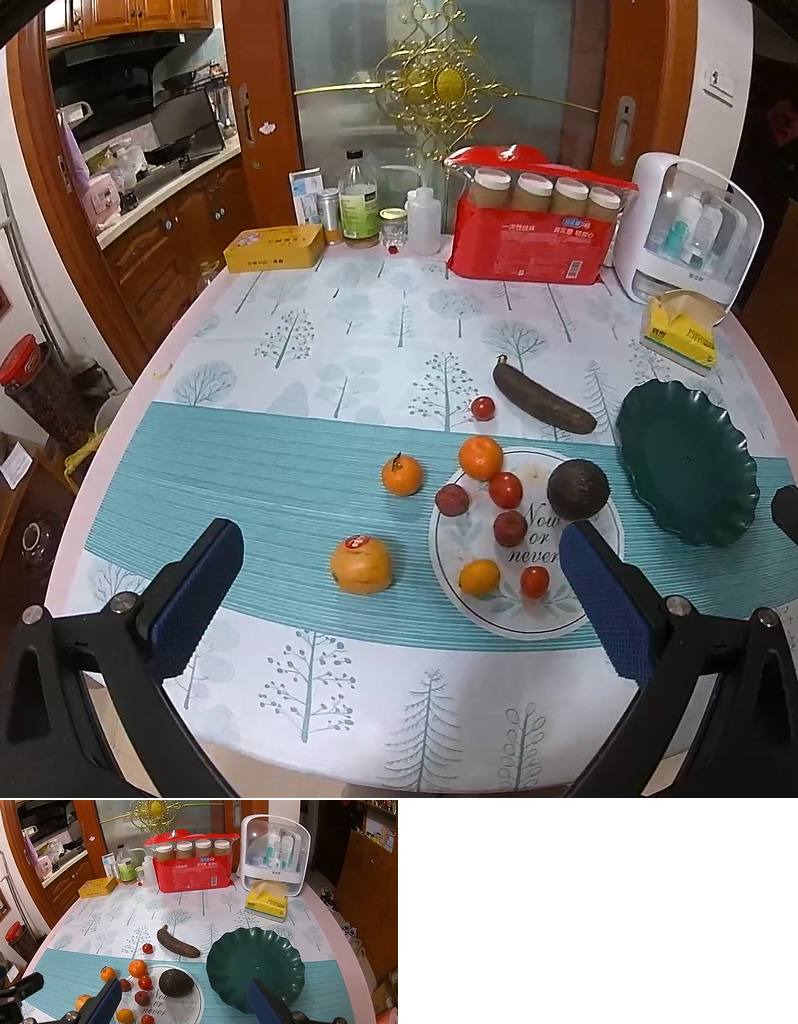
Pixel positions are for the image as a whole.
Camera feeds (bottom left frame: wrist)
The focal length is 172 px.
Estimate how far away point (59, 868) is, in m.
1.242
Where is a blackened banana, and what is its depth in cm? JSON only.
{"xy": [178, 946], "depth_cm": 41.3}
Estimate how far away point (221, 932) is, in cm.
47.1
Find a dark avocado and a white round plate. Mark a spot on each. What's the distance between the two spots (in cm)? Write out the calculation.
Dark avocado: pixel (176, 982), depth ≈ 31.7 cm
White round plate: pixel (184, 1022), depth ≈ 30.4 cm
Offset across the image ≈ 8.1 cm
Depth offset = 31.7 − 30.4 = 1.3 cm
Distance = √(offset across the image² + depth offset²) = √(8.1² + 1.3²) = 8.2 cm
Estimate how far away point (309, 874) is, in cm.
224.3
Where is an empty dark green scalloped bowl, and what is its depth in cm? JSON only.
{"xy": [255, 967], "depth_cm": 36.8}
